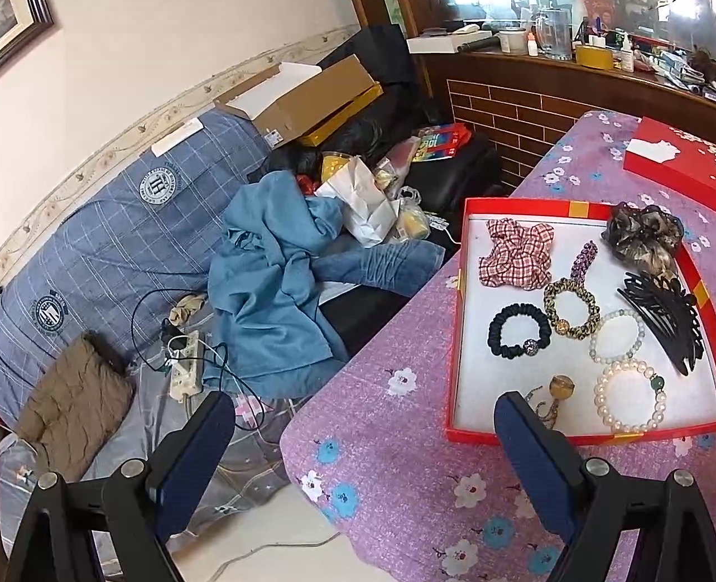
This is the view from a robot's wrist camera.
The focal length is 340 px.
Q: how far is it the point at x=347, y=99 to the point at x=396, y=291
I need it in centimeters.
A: approximately 59.1cm
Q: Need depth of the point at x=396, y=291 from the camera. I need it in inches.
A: approximately 33.7in
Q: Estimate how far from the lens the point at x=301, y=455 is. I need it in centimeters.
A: approximately 25.6cm
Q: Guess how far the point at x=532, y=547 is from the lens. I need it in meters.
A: approximately 0.155m
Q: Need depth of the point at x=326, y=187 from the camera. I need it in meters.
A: approximately 0.848m
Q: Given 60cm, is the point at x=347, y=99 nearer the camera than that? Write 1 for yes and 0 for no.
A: 0
